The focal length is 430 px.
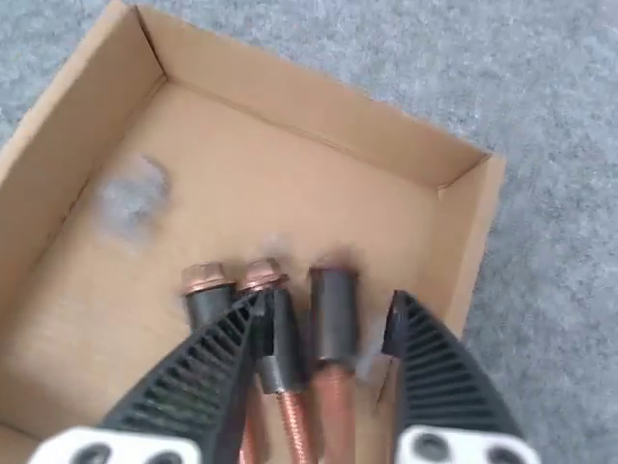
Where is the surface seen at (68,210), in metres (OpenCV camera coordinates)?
(-0.101, -0.009, 0.176)

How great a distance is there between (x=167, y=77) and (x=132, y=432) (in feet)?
0.546

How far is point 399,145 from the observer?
7.15 inches

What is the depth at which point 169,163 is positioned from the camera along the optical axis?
188 mm

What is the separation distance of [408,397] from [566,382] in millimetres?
122

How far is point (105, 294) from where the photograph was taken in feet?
0.552

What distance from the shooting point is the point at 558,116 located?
0.708 ft

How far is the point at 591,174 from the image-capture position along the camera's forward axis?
0.682ft

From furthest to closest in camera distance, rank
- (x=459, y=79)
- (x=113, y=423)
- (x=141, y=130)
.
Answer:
(x=459, y=79), (x=141, y=130), (x=113, y=423)

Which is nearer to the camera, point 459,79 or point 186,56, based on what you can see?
point 186,56

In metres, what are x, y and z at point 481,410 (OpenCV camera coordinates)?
(0.032, 0.035, 0.085)

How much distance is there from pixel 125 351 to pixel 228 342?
7.9 cm

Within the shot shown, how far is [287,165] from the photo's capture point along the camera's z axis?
195 mm

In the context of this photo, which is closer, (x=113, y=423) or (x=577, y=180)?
(x=113, y=423)

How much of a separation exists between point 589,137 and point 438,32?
0.299ft

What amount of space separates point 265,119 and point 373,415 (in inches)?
5.29

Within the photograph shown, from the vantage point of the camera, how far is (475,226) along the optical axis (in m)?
0.160

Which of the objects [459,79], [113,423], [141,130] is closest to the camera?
[113,423]

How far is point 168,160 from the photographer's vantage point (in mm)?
188

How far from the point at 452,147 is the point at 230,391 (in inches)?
4.95

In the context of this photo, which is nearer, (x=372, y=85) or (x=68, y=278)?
(x=68, y=278)

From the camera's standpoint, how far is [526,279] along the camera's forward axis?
18.8 cm

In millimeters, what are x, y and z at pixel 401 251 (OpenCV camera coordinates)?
(36, 8, 189)
